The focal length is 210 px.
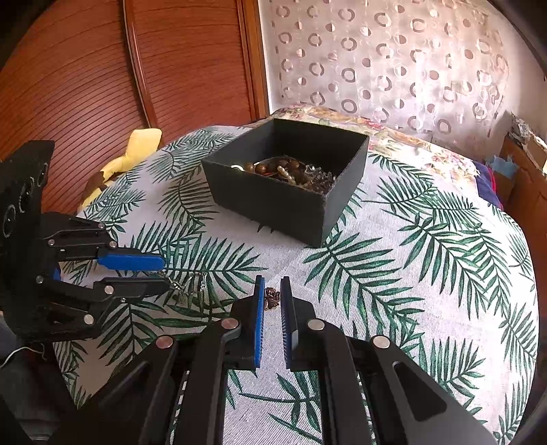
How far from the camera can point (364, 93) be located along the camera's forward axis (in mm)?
1486

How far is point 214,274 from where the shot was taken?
16.5 centimetres

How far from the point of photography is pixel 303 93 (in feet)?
5.938

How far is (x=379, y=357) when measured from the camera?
0.057 m

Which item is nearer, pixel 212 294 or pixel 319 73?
pixel 212 294

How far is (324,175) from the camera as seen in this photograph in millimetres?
191

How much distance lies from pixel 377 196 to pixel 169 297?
0.229m

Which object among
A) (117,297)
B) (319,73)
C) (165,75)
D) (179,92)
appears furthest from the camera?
(319,73)

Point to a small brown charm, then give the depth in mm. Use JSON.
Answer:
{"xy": [272, 297], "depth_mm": 146}

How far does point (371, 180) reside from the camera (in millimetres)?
232

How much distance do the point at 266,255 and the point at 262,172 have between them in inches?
4.09

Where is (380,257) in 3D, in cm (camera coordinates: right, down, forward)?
(9.0, 2.2, 15.9)

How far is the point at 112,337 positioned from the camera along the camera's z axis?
12.5 centimetres

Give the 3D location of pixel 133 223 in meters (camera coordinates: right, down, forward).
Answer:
(-0.174, -0.009, 0.222)

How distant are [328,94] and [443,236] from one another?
80.83 inches

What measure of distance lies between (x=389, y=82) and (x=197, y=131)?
1804 millimetres

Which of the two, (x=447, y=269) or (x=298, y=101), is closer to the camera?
(x=447, y=269)

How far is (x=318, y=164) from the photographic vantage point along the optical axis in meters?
0.244
